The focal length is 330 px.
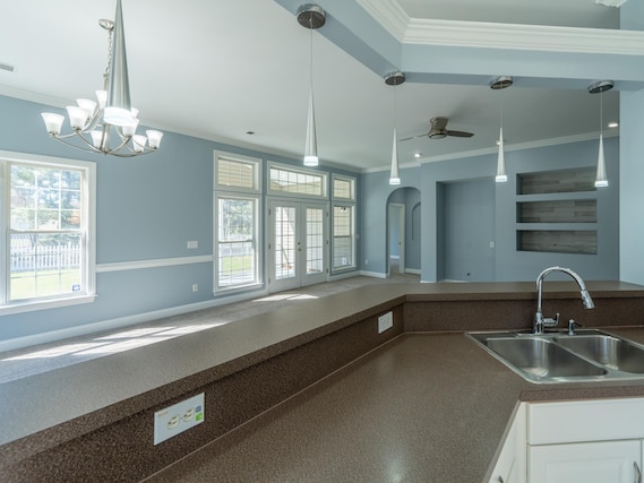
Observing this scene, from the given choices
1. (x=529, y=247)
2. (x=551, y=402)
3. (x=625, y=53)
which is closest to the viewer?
(x=551, y=402)

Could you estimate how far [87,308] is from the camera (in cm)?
420

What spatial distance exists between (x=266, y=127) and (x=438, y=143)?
291 centimetres

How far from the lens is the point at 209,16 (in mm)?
2357

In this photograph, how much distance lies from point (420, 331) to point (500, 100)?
10.5ft

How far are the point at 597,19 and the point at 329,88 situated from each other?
2.30 metres

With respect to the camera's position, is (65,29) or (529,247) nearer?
(65,29)

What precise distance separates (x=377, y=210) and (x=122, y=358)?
7725mm

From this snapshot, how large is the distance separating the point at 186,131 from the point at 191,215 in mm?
1273

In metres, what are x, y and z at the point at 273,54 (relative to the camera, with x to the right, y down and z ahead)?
(-0.42, -1.61, 2.86)

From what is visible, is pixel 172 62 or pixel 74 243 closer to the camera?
pixel 172 62

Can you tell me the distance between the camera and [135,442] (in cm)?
74

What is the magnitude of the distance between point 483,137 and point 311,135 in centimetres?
473

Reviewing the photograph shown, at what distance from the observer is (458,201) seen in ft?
23.2

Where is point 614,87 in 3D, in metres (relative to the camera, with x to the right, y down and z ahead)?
(1.86, -0.98, 2.03)

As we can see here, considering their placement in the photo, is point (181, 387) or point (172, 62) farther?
point (172, 62)

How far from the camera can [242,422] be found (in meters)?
0.95

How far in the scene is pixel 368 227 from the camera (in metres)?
8.54

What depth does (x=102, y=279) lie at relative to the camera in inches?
169

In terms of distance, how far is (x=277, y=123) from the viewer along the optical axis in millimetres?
4808

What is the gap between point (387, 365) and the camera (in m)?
1.36

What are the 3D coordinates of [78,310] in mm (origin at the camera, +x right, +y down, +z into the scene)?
(-2951, 838, 4125)

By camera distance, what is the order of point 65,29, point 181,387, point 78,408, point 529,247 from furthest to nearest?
point 529,247
point 65,29
point 181,387
point 78,408
